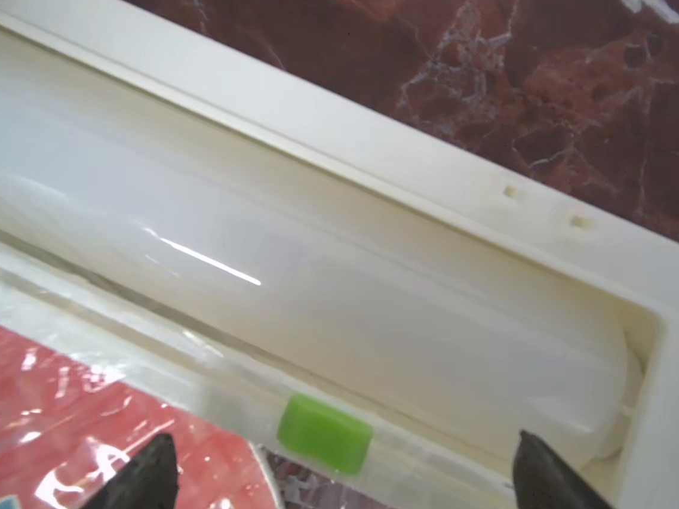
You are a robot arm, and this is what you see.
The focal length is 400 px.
<question>Are your fingers closer to the green slider or the plastic wrap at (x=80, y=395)?</question>
<answer>green slider</answer>
